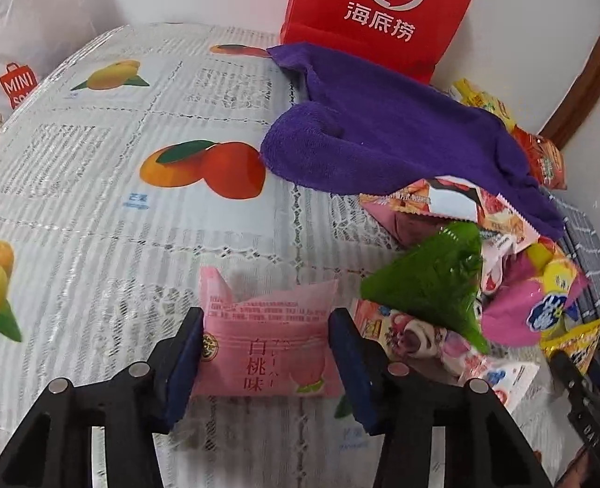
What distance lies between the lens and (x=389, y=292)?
14.5 centimetres

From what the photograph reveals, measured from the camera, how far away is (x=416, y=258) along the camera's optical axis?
0.444 ft

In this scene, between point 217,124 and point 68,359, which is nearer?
point 68,359

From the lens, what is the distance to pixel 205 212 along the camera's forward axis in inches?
6.13

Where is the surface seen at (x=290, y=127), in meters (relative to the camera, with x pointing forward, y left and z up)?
(0.171, 0.005, 0.073)

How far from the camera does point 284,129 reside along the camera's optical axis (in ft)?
0.569

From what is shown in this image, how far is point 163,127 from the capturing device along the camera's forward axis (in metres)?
0.185

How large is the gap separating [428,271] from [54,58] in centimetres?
51.0

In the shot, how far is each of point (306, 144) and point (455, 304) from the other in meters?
0.125

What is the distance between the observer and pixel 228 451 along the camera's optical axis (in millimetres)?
94

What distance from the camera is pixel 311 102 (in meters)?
0.185

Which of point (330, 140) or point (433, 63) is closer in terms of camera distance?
point (330, 140)

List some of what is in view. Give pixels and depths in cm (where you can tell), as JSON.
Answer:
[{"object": "pink peach-print snack packet", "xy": [268, 337], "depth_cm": 10.6}, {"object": "green packet", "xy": [436, 281], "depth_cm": 12.9}, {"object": "fruit-print lace tablecloth", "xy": [86, 197]}, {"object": "white shopping bag", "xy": [21, 48]}]

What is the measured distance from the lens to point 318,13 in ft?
0.890

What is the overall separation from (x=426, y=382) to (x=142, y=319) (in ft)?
0.390

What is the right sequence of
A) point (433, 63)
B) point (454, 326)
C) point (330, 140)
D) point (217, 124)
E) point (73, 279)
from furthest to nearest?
point (433, 63) > point (217, 124) > point (330, 140) > point (454, 326) > point (73, 279)

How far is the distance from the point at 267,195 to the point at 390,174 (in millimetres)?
81

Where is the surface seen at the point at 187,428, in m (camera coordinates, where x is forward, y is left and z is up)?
(0.095, 0.045, -0.078)
